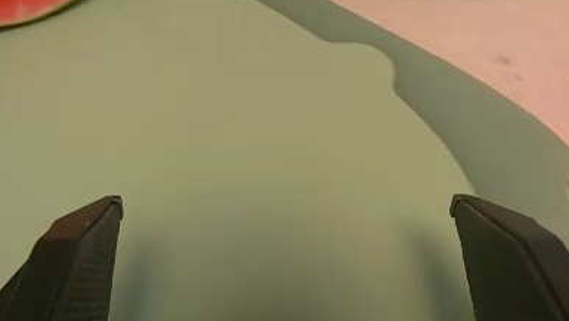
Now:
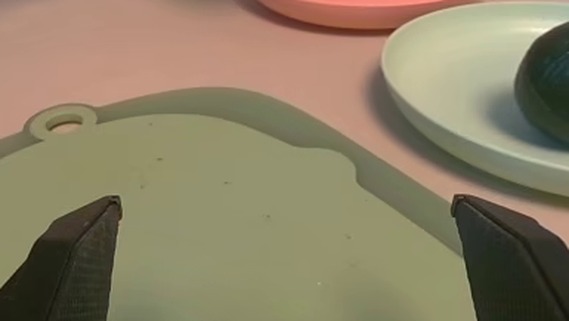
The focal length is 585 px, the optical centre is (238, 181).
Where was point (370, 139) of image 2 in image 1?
out of view
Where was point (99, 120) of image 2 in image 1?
out of view
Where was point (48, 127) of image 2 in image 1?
out of view
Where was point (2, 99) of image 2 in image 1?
out of view
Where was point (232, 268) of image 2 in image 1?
[115, 71]
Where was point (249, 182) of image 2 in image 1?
[140, 2]
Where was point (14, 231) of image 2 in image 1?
out of view
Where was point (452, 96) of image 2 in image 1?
out of view
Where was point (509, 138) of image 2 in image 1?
out of view
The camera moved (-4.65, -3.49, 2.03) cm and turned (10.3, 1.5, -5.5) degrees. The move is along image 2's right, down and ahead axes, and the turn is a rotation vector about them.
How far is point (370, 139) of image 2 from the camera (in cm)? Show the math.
Match in image 1: out of view, so can't triangulate
Depth ≈ 25.9 cm
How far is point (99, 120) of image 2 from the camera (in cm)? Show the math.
Match in image 1: out of view, so can't triangulate
Depth ≈ 28.0 cm
